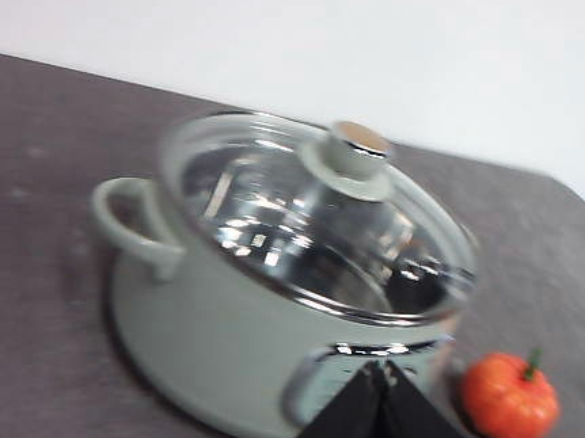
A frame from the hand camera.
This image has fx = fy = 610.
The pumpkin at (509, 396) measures 8 cm across.
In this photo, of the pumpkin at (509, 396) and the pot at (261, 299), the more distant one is the pumpkin.
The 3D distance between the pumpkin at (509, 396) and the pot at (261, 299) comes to 26 cm.
